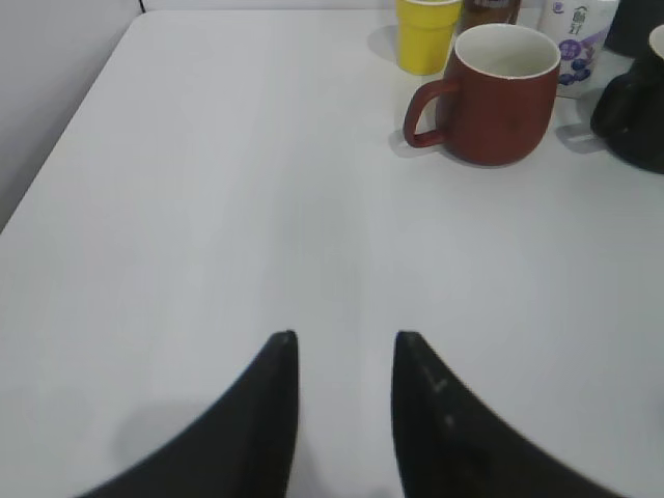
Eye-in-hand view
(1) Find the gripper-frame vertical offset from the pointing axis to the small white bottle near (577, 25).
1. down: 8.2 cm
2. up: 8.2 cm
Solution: 2
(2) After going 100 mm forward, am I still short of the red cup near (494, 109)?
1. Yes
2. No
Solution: 1
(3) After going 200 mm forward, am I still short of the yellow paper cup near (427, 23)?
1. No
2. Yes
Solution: 2
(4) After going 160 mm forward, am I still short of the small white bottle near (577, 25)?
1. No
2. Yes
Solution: 2
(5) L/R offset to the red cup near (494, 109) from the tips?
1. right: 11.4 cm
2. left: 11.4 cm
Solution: 1
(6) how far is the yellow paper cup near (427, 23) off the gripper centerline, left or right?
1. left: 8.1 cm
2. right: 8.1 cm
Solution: 2
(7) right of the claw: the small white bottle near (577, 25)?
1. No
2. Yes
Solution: 2
